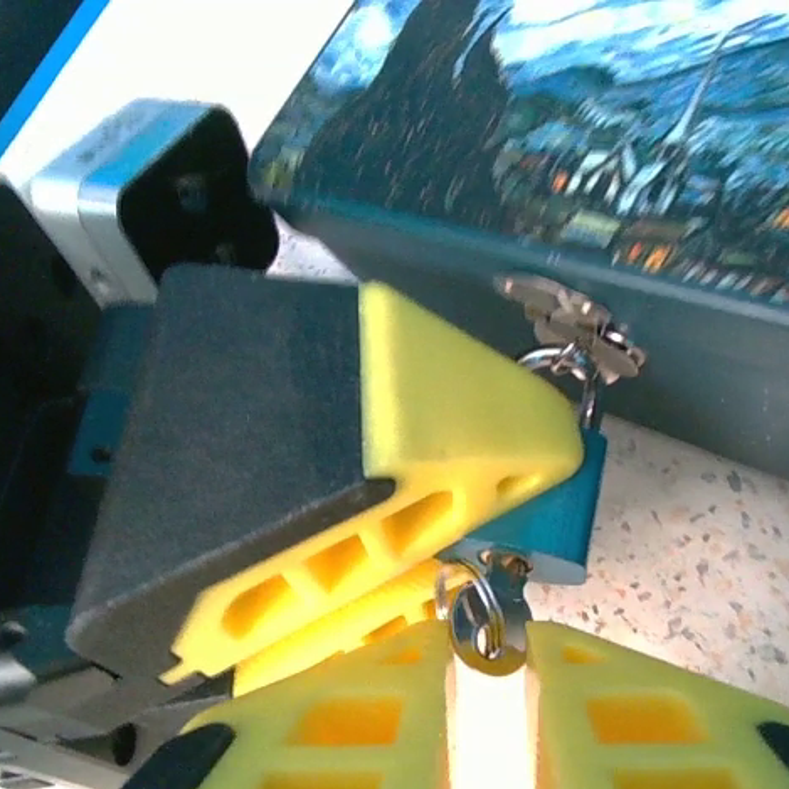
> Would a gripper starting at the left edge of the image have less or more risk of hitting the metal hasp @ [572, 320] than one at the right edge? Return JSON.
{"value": "less"}
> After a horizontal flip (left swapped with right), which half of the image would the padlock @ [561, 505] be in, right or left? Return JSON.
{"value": "left"}
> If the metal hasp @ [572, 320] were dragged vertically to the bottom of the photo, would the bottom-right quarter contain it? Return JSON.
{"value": "yes"}
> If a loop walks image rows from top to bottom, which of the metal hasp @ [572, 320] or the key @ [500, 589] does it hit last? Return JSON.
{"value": "the key"}
